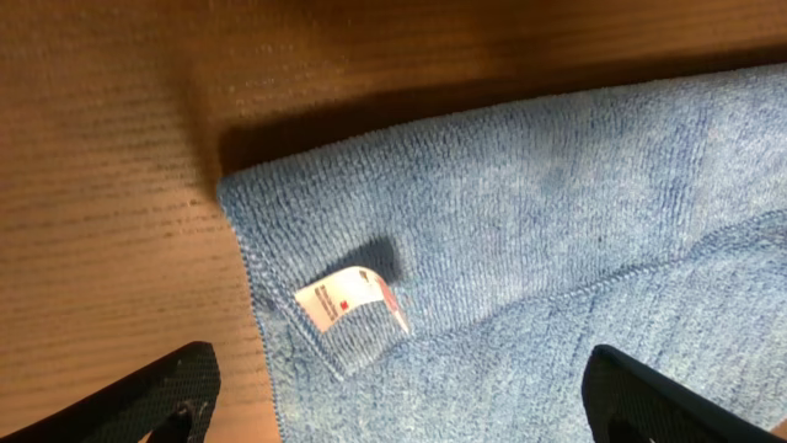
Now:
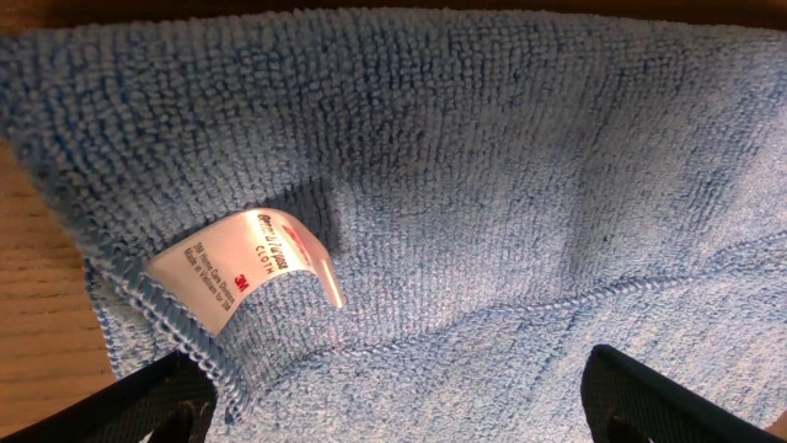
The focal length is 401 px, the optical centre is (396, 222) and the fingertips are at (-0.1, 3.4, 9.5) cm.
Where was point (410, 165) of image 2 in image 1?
[445, 210]
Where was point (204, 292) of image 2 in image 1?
[321, 310]
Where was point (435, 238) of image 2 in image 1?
[469, 253]
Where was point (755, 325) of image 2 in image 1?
[775, 295]
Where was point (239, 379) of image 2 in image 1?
[341, 368]
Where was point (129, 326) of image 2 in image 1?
[276, 335]
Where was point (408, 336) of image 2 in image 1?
[461, 326]
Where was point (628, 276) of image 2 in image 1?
[628, 264]
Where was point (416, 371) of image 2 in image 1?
[473, 355]
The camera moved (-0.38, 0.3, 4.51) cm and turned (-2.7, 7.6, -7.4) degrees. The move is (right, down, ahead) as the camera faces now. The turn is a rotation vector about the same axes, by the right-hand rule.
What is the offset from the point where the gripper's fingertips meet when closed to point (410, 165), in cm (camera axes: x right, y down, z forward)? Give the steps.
In image 1: (445, 210)
Lens distortion: small
Corrected for the turn = (445, 210) rotated by (2.7, -7.6, 7.4) degrees = (394, 194)
Parallax in y = 194 - 165 = 29 px
Pixels from centre = 194 - 222 = -28 px
Depth = (focal length × move down - pixels from centre × move ahead) / parallax = (401 × 0.3 - (-28) × 4.51) / 29 = (120.3 - (-126.28)) / 29 = 246.58 / 29 = 8.5 cm
Right of the camera = (x - centre x) × depth / focal length = (410 - 396) × 8.5 / 401 = 0.3 cm
Down from the camera = (y - centre y) × depth / focal length = (165 - 222) × 8.5 / 401 = -1.2 cm
Offset = (right, down, depth) - fingertips = (0.3, -1.2, 8.5) - (-0.1, 3.4, 9.5) = (0.4, -4.6, -1.0) cm
Would the fingertips close on that exact spot? no
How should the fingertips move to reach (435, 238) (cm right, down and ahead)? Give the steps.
In image 1: (469, 253)
Lens distortion: small
Corrected for the turn = (469, 253) rotated by (2.7, -7.6, 7.4) degrees = (412, 239)
Parallax in x = 412 - 435 = -23 px
Pixels from centre = 412 - 396 = 16 px
Depth = (focal length × move right - pixels from centre × move ahead) / parallax = (401 × (-0.38) - 16 × 4.51) / (-23) = (-152.38 - 72.16) / (-23) = -224.54 / (-23) = 9.8 cm
Right of the camera = (x - centre x) × depth / focal length = (435 - 396) × 9.8 / 401 = 1.0 cm
Down from the camera = (y - centre y) × depth / focal length = (238 - 222) × 9.8 / 401 = 0.4 cm
Offset = (right, down, depth) - fingertips = (1.0, 0.4, 9.8) - (-0.1, 3.4, 9.5) = (1.1, -3.0, 0.3) cm
Would the fingertips close on that exact spot? no
